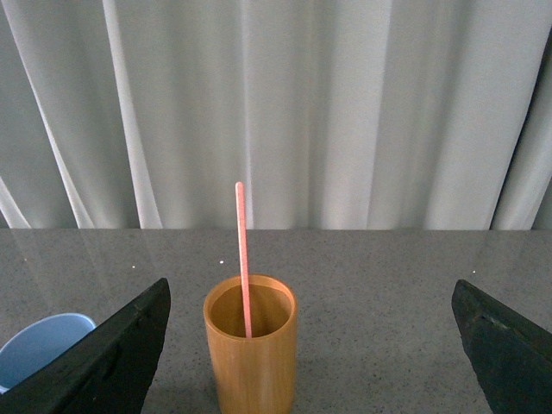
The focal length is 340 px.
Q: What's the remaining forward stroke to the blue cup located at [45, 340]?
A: 14.0 cm in the pointing direction.
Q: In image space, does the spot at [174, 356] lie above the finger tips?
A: No.
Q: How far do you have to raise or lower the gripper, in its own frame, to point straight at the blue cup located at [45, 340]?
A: Go 19.5 cm down.
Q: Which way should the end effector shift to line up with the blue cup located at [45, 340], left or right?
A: Pretty sure it's left.
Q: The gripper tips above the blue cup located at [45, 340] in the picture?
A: Yes.
